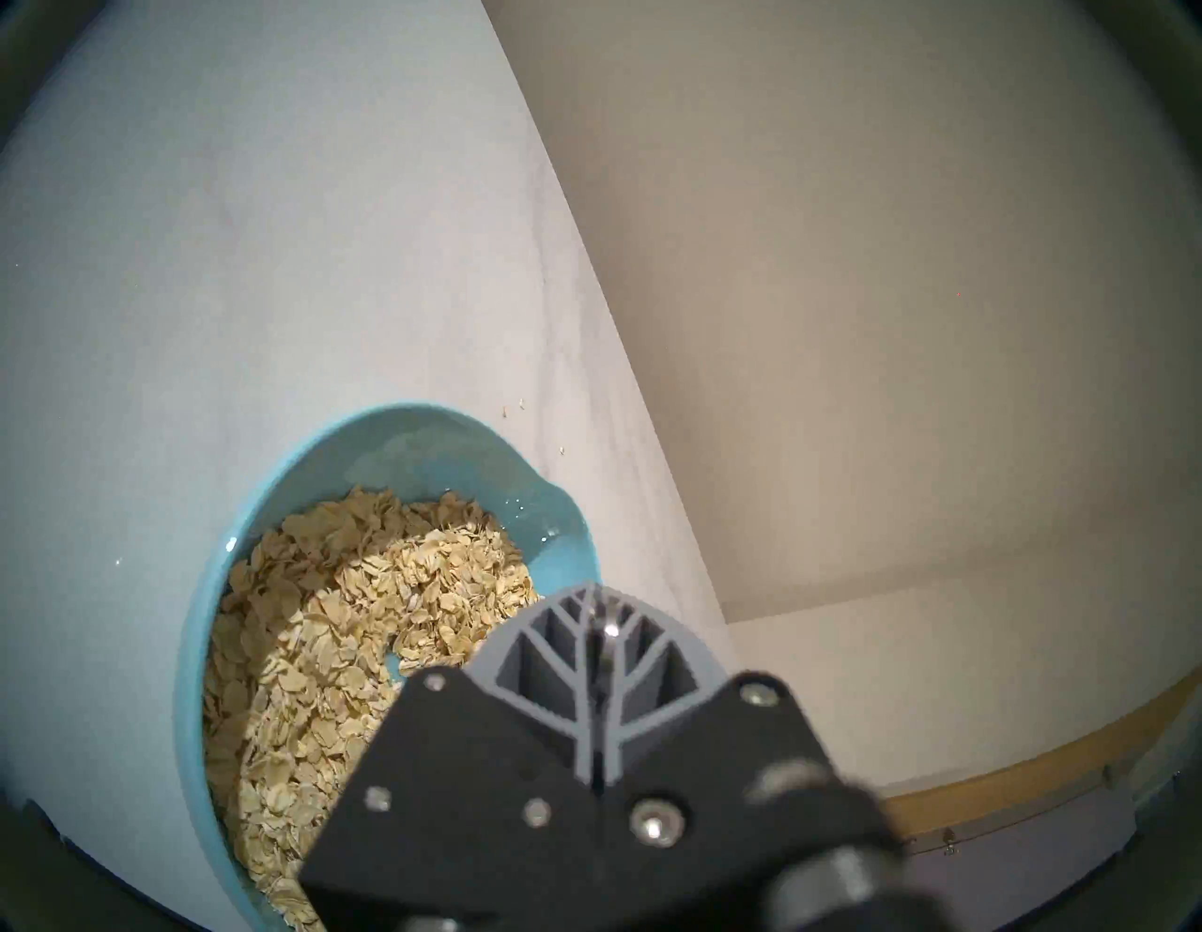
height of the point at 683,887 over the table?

13.3 centimetres

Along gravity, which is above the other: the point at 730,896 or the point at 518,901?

the point at 730,896

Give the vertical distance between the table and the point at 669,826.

13.0 centimetres

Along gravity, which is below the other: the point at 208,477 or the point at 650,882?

the point at 208,477

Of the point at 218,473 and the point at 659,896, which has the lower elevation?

the point at 218,473

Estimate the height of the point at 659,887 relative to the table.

13.1 centimetres

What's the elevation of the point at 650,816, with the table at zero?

12.8 centimetres

